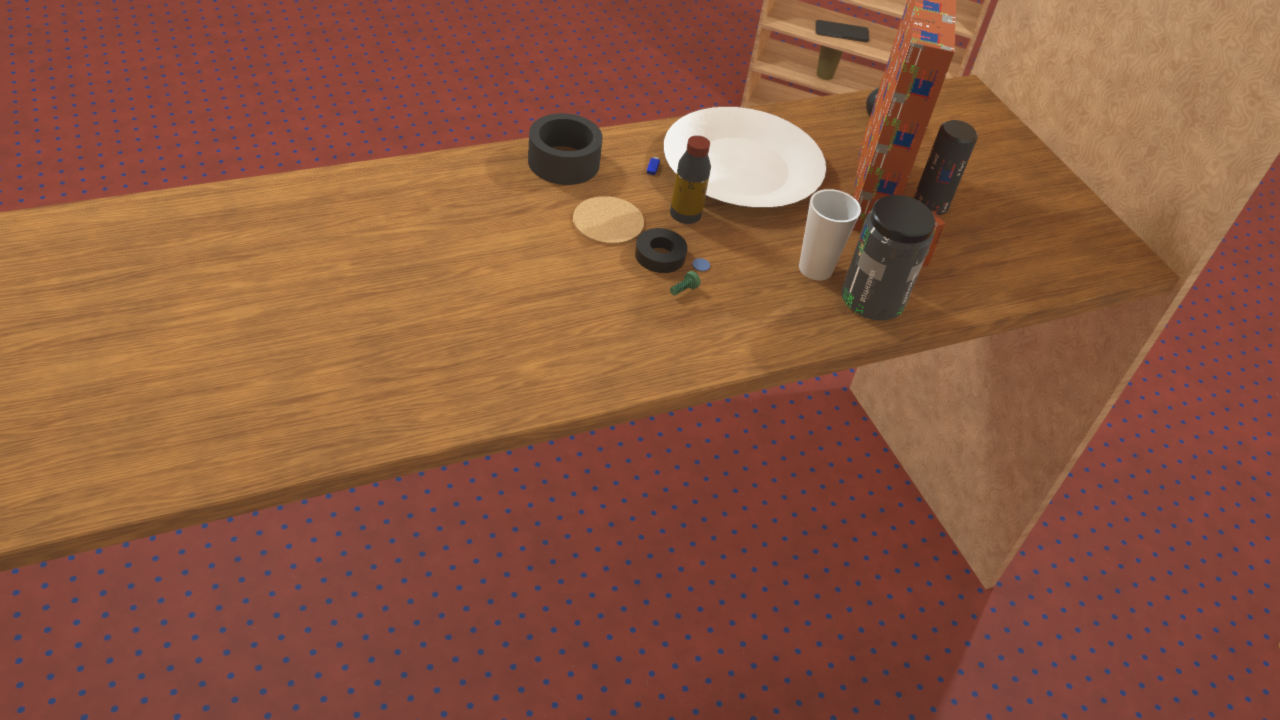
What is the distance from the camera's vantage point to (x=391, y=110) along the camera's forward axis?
2994 mm

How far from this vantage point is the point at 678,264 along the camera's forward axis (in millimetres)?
1448

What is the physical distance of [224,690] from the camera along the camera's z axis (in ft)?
6.049

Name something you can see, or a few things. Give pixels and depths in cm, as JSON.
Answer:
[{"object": "bolt", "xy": [686, 283], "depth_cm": 141.7}, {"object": "box", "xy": [905, 101], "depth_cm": 139.7}]

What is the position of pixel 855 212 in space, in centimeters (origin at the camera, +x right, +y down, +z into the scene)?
(27.7, -19.0, 142.0)

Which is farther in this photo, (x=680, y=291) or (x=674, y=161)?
(x=674, y=161)

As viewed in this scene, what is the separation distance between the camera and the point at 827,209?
144.9 centimetres

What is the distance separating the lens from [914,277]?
1.388 m

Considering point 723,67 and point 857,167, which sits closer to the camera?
point 857,167

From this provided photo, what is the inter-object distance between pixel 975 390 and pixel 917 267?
762 mm

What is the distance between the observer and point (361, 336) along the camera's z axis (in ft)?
4.299

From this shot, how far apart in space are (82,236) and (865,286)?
0.978 m

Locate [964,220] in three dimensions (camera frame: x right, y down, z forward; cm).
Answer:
(47.0, -20.2, 160.1)

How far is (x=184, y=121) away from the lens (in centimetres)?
285.9

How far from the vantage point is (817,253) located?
56.58 inches

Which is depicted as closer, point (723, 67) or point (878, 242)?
point (878, 242)

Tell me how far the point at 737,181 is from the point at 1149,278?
0.596 meters

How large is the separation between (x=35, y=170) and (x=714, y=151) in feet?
6.167
